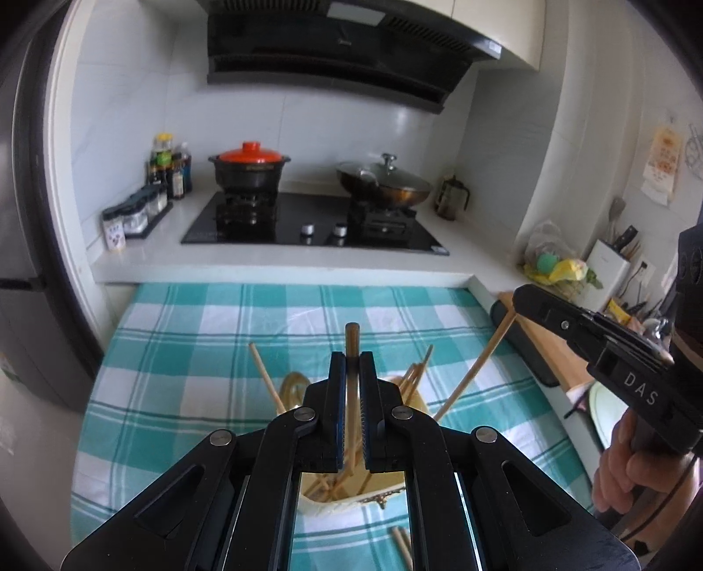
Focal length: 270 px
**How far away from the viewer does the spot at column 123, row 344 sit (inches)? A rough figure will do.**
15 inches

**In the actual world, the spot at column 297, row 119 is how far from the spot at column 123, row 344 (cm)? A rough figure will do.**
93 centimeters

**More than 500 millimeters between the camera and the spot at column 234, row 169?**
yes

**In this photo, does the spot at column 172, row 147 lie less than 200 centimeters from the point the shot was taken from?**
yes

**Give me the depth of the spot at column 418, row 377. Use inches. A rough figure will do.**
12 inches

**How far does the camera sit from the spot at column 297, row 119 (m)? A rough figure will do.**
0.87 meters

